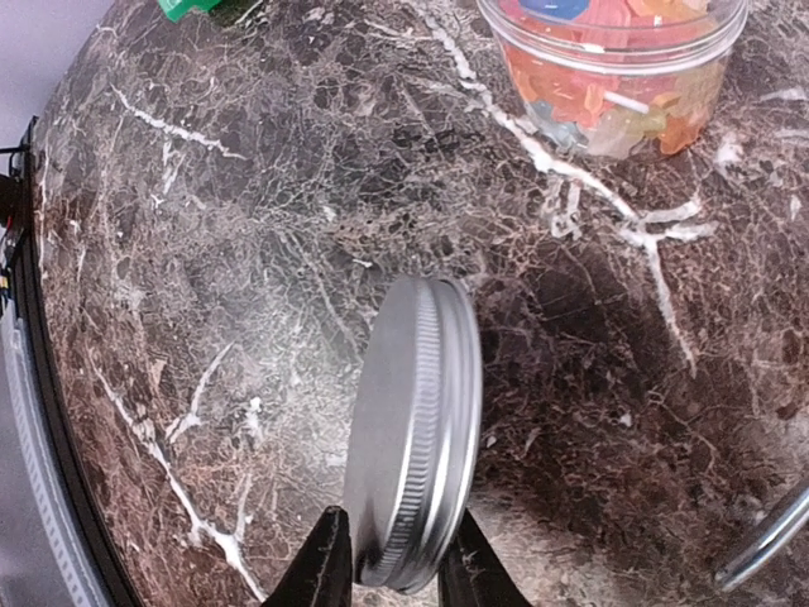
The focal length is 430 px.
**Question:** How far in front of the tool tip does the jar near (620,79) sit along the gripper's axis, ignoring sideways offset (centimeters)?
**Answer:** Approximately 4.5 cm.

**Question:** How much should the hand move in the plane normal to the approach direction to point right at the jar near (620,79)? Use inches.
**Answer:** Go 2.3 in right and 4.0 in up.

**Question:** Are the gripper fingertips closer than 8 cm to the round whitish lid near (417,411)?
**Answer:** yes

